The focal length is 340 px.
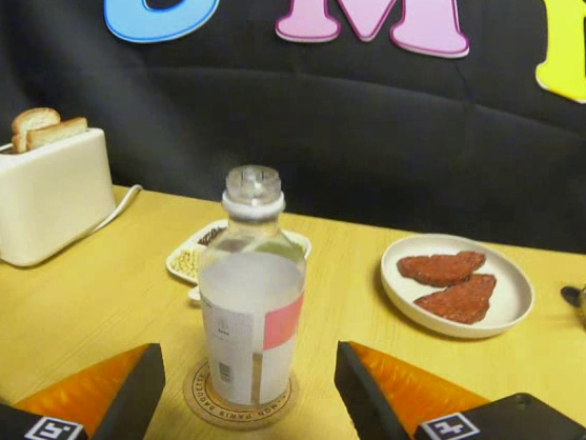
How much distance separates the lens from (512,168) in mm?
554

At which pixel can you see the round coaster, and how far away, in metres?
(244,418), 0.205 metres

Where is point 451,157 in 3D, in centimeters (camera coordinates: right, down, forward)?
(29.0, -12.6, 56.9)

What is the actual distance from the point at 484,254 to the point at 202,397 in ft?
1.319

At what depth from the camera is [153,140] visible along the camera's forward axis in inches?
25.56

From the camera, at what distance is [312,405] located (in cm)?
22.2

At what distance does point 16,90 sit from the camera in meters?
0.637

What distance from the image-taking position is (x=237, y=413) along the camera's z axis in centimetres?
21.0

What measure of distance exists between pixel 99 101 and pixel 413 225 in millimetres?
722

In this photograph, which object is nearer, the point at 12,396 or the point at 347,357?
the point at 347,357

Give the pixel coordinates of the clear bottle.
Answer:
(254, 292)

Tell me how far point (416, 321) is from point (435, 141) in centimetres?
38.6

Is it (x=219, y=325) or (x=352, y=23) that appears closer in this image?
(x=219, y=325)

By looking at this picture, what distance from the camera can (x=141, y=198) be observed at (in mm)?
619

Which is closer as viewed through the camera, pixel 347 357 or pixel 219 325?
pixel 347 357

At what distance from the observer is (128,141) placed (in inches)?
25.93

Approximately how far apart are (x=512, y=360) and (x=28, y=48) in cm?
114.9

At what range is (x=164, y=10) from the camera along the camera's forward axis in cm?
52.0

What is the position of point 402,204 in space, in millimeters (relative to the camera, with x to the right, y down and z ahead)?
(206, -31, 624)
